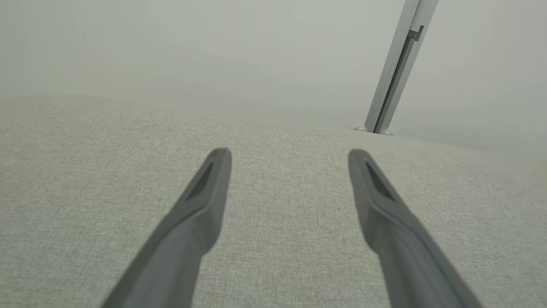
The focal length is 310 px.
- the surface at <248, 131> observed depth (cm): 40.6
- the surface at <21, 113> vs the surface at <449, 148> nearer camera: surface at <21, 113>
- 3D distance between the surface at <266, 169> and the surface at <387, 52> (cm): 49.7
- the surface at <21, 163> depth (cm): 29.8
